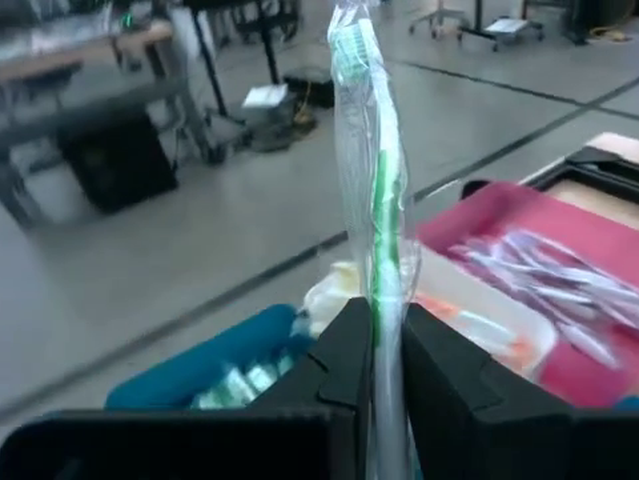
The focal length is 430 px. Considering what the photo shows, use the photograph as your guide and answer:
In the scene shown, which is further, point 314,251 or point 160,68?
point 160,68

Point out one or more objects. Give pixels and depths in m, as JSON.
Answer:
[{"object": "wrapped green toothbrush", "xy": [366, 160], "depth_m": 0.139}]

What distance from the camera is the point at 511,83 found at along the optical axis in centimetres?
324.4

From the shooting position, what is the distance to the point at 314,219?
7.268 ft

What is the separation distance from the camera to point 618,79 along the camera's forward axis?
9.789ft

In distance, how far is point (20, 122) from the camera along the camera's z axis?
2.325 meters

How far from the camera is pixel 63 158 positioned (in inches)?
99.36

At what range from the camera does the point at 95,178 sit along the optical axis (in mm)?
2462

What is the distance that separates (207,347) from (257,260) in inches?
63.82

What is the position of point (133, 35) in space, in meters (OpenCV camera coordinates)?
(-1.015, -1.122, 2.425)

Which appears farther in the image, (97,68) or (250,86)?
(250,86)

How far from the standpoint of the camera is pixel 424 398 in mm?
80

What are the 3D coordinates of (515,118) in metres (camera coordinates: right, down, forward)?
(1.298, -0.803, 2.770)

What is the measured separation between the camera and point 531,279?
1.476 ft

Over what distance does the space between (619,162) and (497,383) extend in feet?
2.331

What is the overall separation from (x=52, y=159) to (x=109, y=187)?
406mm

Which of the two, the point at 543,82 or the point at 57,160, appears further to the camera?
the point at 543,82

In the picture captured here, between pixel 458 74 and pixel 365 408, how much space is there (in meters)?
3.960
